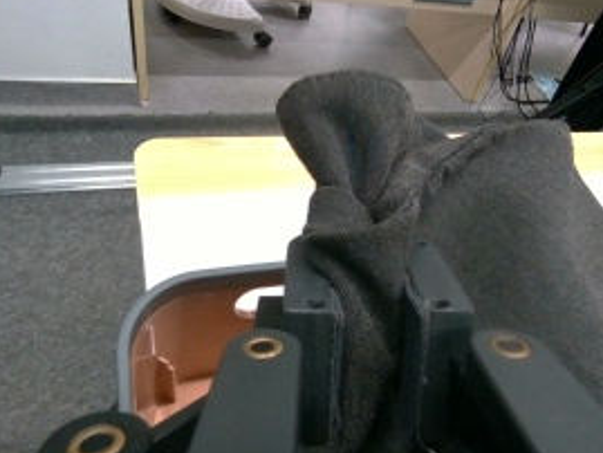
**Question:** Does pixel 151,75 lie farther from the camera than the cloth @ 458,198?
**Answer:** yes

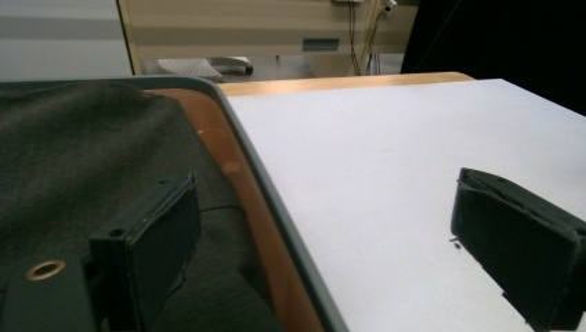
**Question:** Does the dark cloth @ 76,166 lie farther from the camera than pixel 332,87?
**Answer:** no

